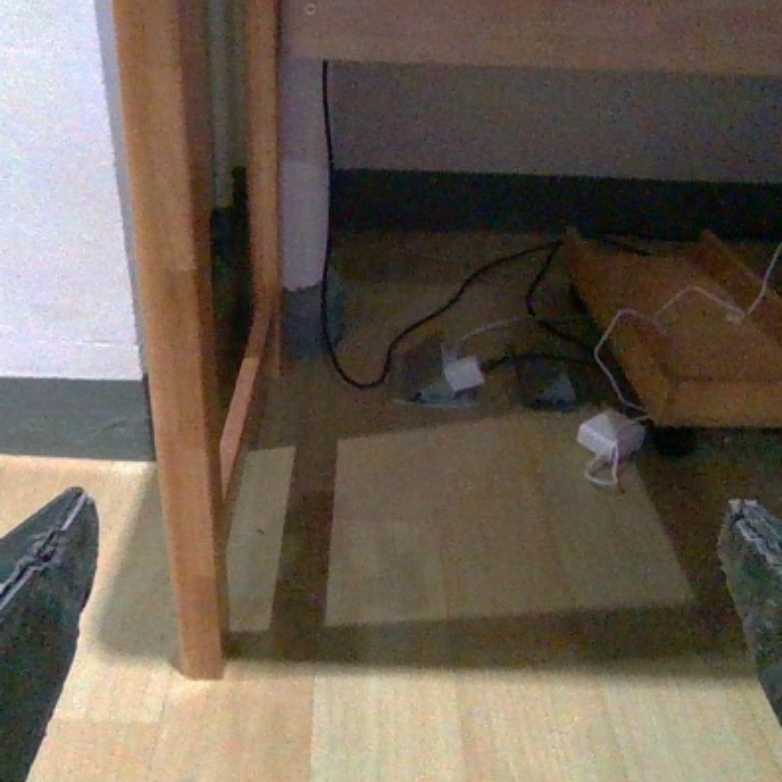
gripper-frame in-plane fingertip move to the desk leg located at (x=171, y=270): 0.107 m to the left, 0.119 m down
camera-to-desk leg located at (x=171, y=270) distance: 0.468 m
